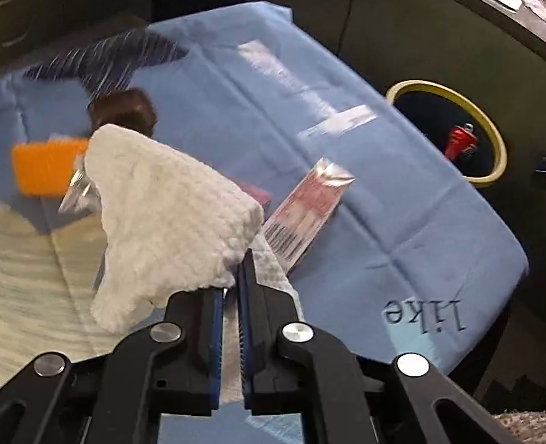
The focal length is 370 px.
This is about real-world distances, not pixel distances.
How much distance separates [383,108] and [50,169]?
403mm

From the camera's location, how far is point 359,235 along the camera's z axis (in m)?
0.35

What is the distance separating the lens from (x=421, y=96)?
60.1 cm

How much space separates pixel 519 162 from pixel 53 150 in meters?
1.00

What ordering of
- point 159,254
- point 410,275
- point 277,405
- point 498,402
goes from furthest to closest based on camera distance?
point 498,402, point 410,275, point 159,254, point 277,405

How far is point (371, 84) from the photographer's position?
0.99m

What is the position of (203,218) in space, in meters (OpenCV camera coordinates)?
(-0.020, -0.001, 0.105)

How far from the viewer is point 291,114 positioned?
1.393 ft

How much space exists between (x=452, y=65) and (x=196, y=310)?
926mm

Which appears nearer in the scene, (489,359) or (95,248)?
(95,248)

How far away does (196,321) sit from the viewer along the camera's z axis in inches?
3.39

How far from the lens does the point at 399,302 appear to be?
31.8cm

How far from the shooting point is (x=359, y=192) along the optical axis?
0.38 metres

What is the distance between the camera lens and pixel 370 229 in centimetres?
35.5

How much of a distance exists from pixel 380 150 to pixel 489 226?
162 mm

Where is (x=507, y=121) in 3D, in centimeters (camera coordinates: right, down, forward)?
(59.5, -22.2, 76.3)

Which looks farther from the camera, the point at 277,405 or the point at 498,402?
the point at 498,402
